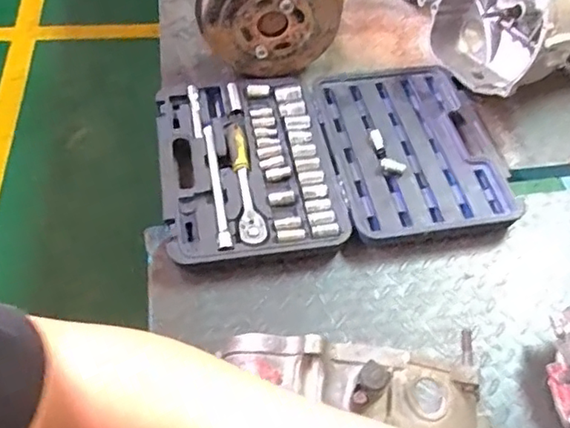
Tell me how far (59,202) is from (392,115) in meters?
1.08

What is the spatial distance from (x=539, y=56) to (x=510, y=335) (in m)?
0.44

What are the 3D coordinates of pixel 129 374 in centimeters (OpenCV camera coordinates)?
(-8.3, 8.6, 30.4)

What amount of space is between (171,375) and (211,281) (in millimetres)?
528

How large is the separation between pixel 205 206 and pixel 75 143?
1.12 meters

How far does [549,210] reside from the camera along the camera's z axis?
3.089 ft

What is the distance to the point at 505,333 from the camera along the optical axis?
0.82 m

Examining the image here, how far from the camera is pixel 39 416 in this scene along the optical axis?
28.3cm

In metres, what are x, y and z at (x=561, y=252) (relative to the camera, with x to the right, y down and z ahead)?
(0.437, 0.060, 0.901)

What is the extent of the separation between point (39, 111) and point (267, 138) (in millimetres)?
1440

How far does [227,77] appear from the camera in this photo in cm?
107.7

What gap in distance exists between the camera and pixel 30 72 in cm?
205.1

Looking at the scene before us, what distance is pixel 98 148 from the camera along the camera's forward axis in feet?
5.68

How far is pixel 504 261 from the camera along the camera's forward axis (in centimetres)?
88.9

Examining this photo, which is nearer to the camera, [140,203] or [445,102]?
[445,102]

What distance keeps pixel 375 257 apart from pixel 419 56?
1.649ft

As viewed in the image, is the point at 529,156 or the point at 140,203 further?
the point at 140,203

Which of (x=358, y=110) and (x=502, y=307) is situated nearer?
(x=502, y=307)

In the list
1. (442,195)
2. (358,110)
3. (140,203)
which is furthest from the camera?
(140,203)

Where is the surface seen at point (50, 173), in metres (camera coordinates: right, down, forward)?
(-0.734, -0.127, 1.788)

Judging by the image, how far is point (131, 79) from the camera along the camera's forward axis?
2.11m

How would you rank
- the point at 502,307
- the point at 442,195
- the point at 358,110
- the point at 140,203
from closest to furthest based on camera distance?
the point at 502,307, the point at 442,195, the point at 358,110, the point at 140,203

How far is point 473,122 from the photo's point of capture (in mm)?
1019
